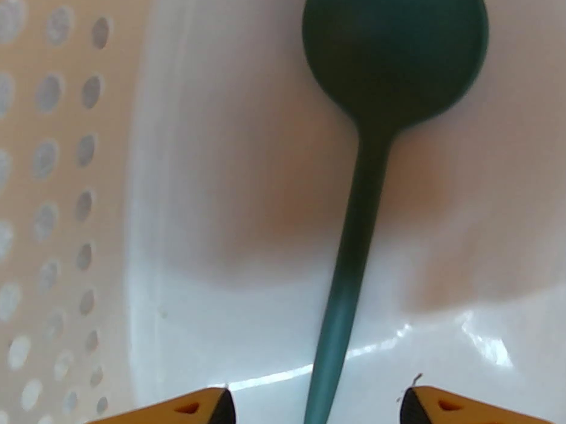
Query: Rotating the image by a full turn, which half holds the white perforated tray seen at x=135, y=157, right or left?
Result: left
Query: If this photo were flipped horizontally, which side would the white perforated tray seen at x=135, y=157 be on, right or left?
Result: right
